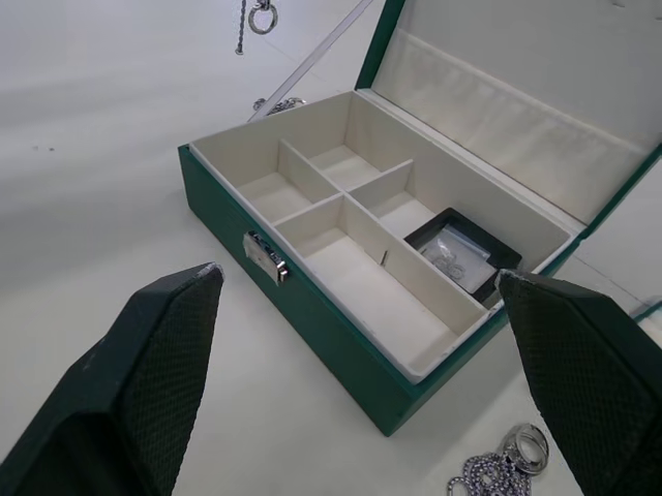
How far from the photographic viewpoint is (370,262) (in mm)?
307

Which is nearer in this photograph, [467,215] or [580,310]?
[580,310]

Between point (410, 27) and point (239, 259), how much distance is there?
23.8 cm

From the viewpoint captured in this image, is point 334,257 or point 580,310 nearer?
point 580,310

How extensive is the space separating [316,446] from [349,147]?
265 millimetres

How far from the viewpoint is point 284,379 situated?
0.783 ft

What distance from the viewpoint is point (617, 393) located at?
0.207 feet

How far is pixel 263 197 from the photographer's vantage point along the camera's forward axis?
13.23 inches

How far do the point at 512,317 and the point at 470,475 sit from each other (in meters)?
0.16

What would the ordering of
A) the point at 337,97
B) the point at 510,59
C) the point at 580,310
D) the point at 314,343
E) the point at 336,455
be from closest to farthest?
the point at 580,310 < the point at 336,455 < the point at 314,343 < the point at 510,59 < the point at 337,97

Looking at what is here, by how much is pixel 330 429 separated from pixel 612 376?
0.605ft

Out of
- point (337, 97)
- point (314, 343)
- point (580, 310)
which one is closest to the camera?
point (580, 310)

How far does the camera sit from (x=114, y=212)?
30.8 centimetres

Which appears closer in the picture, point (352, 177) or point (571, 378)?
point (571, 378)

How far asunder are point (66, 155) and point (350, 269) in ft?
0.86

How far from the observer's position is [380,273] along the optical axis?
30.2 cm

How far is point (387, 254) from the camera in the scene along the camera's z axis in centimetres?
29.6

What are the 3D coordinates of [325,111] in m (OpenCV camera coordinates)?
(-0.005, -0.117, 0.349)

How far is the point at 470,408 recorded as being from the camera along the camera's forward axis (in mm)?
245

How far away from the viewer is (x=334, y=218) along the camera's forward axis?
31.6cm

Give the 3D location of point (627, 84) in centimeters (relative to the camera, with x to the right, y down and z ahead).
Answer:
(18.5, -10.2, 25.0)

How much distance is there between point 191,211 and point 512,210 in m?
0.24

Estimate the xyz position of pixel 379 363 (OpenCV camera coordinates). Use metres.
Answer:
(0.023, 0.057, 0.198)
